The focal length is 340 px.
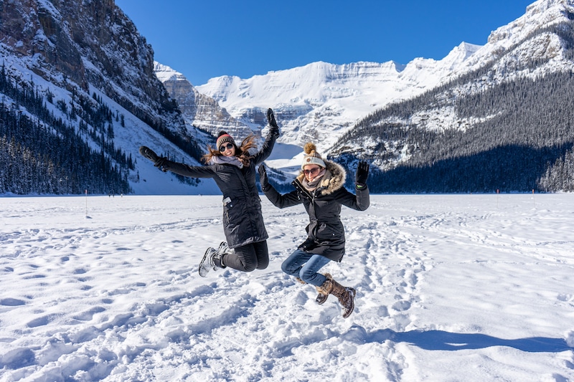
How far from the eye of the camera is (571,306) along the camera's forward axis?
514 centimetres

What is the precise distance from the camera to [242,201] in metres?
5.24

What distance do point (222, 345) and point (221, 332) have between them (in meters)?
0.40

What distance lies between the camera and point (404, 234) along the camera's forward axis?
46.2 ft

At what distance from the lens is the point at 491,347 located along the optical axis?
3.84 meters

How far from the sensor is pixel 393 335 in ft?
14.2

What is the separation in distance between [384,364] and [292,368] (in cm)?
97

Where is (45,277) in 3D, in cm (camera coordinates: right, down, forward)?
(-473, 169, 656)

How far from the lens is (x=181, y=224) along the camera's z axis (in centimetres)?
1670

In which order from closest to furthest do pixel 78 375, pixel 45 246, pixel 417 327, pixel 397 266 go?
pixel 78 375 → pixel 417 327 → pixel 397 266 → pixel 45 246

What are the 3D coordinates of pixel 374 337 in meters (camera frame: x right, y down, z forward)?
(1.11, 1.87, 4.27)

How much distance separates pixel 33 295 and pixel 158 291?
1904mm

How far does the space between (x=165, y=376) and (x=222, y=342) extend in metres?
0.93

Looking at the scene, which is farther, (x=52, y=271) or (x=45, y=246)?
(x=45, y=246)

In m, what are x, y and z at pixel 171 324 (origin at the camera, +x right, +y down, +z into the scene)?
(-1.59, 1.83, 4.60)

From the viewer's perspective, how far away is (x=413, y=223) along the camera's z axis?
18.0 metres

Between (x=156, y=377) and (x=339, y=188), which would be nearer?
(x=156, y=377)

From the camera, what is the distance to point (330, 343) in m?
4.11

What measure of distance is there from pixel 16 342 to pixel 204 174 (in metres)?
3.05

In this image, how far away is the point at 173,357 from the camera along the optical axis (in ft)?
12.2

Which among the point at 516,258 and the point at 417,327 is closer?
the point at 417,327

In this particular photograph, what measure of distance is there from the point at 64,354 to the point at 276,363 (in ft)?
7.56

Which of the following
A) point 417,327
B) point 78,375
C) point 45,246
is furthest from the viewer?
point 45,246
